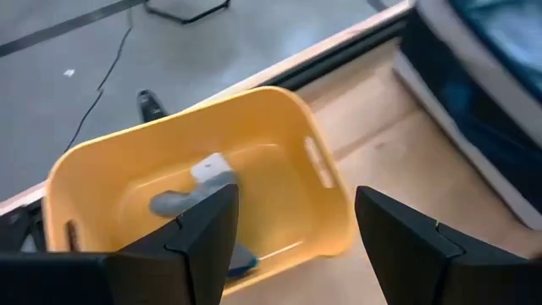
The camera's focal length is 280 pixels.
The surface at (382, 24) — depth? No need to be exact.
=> around 0.34 m
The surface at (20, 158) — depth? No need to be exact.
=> around 1.14 m
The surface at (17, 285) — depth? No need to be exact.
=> around 0.04 m
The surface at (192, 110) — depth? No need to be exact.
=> around 0.22 m
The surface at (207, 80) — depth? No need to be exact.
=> around 1.30 m
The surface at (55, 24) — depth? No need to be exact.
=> around 1.40 m
